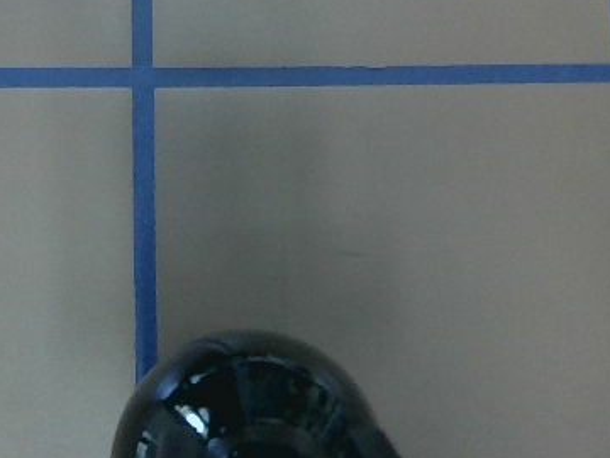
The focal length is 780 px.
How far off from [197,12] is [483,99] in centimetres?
14.4

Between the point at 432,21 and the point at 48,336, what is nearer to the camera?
the point at 48,336

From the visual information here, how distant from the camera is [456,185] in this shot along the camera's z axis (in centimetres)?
38.2

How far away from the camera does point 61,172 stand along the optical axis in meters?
0.348

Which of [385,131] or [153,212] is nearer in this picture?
[153,212]

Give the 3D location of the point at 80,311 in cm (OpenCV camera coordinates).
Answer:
(-10.0, 3.7, 34.4)

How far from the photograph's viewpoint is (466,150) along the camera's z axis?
0.384 m

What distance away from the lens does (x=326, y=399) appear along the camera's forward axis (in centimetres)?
19.7

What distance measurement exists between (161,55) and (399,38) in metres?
0.115

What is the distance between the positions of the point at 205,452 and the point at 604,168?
287 mm

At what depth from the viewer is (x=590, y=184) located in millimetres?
394

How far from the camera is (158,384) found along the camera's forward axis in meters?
0.208

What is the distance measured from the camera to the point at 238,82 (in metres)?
0.368

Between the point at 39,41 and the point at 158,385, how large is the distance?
212mm

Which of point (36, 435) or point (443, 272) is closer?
point (36, 435)

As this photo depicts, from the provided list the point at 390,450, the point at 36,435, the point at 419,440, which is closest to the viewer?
the point at 390,450

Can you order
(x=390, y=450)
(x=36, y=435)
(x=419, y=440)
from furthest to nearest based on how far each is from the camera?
(x=419, y=440) → (x=36, y=435) → (x=390, y=450)

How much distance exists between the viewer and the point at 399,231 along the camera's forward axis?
0.374 m

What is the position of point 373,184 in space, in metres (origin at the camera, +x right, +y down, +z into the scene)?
(0.032, -0.021, 0.374)

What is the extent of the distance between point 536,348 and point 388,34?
0.163 meters

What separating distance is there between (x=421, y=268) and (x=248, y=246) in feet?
0.267

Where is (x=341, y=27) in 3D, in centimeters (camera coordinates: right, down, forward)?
(1.8, -9.7, 37.9)

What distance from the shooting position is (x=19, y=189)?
13.55 inches
